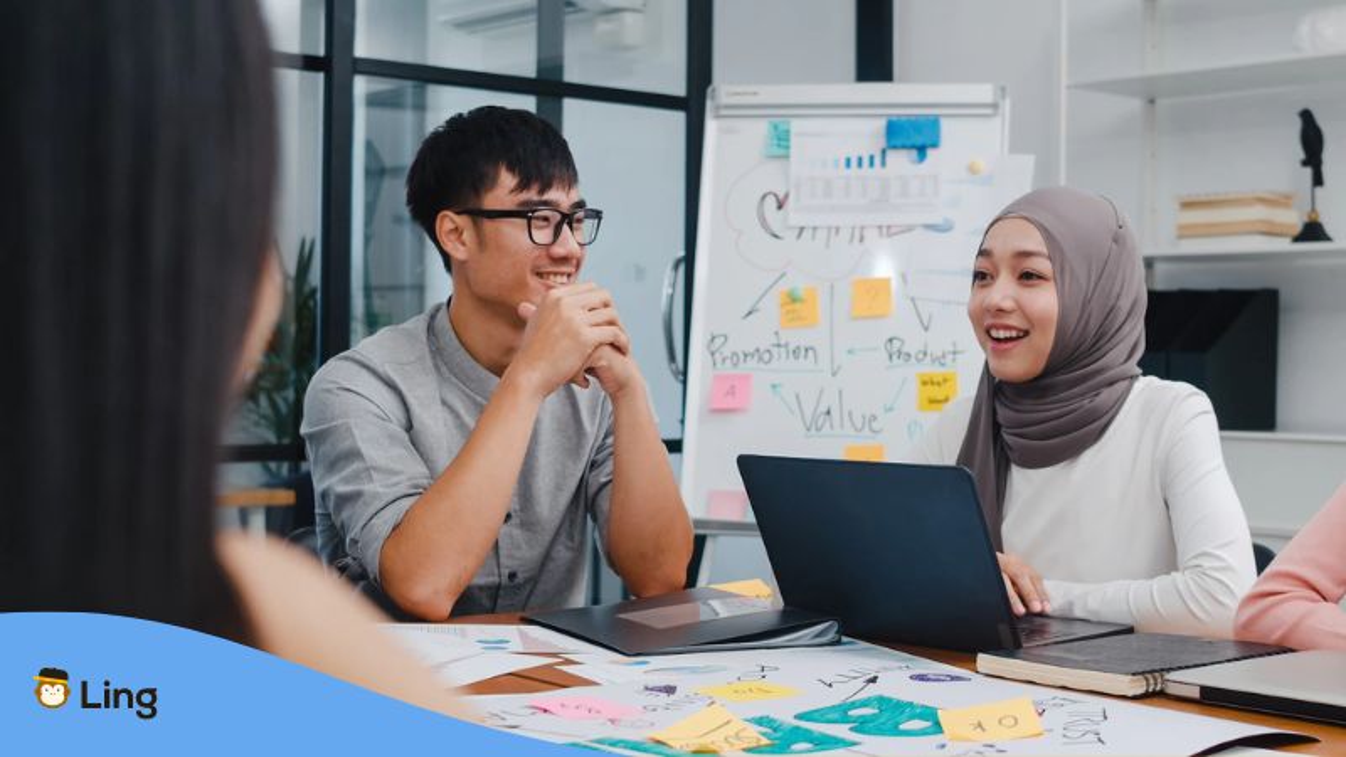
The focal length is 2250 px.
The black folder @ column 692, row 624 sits 216 cm from the camera.
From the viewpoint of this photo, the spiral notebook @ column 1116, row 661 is 195 cm away.
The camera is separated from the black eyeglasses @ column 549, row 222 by 263 cm.
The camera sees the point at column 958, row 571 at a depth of 201 cm.
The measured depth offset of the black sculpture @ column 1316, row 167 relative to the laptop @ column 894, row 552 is 197 cm.
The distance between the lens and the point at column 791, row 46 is 494 cm.
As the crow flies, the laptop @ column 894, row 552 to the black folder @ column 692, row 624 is 23 cm.
